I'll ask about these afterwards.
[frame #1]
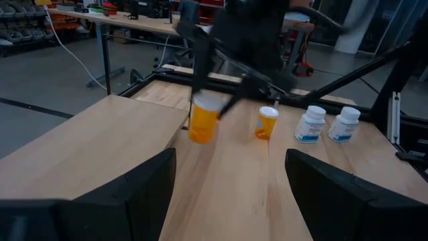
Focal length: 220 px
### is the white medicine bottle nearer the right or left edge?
right

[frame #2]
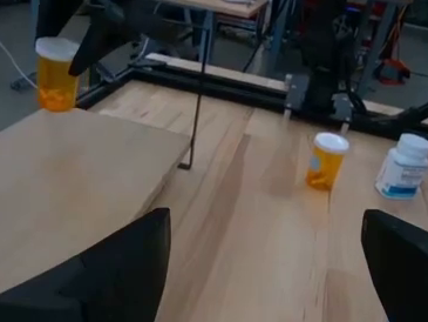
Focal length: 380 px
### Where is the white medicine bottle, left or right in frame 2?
right

